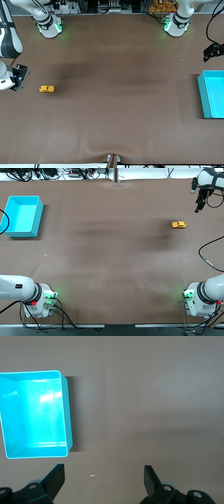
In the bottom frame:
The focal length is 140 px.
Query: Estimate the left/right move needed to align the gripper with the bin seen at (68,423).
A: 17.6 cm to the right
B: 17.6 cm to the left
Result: B
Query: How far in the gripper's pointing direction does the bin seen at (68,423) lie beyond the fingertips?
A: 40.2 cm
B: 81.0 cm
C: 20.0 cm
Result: A
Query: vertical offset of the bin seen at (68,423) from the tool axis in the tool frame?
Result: 1.8 cm up.
